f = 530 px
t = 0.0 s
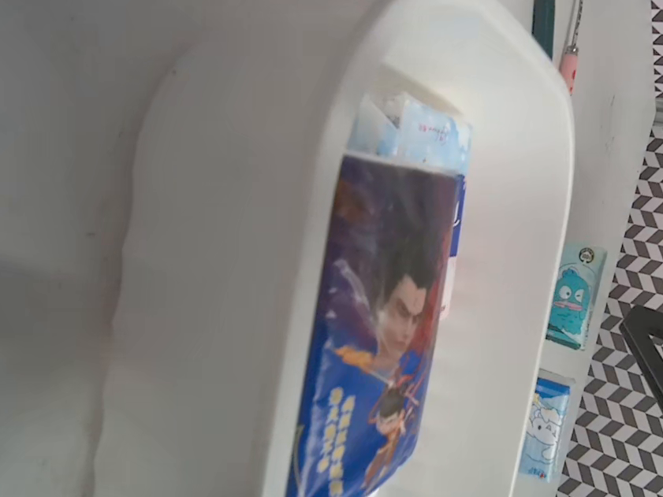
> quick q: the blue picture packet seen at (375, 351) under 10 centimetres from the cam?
no
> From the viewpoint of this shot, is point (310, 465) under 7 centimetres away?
no
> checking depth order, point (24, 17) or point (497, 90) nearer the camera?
point (24, 17)
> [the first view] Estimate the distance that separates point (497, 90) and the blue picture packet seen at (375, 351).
9.9 centimetres
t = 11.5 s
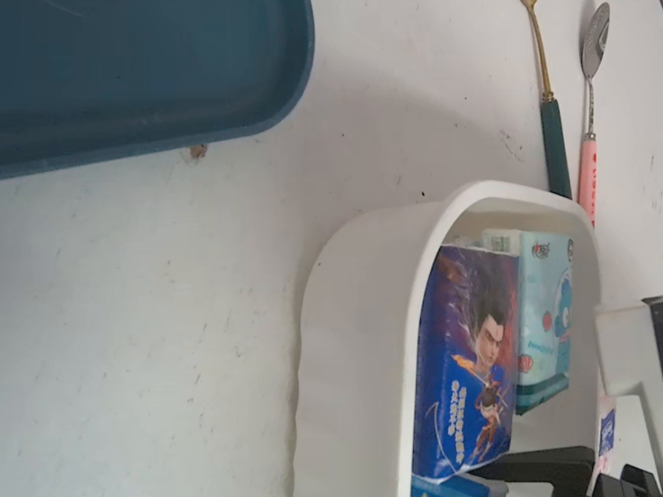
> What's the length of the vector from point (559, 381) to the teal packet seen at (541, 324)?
3.6 centimetres
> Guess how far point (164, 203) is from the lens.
17.5 centimetres
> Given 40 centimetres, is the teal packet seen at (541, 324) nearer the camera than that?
yes
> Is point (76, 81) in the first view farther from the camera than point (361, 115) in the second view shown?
no
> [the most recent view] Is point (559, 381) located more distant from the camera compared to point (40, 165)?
yes
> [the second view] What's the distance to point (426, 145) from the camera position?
26.3 centimetres
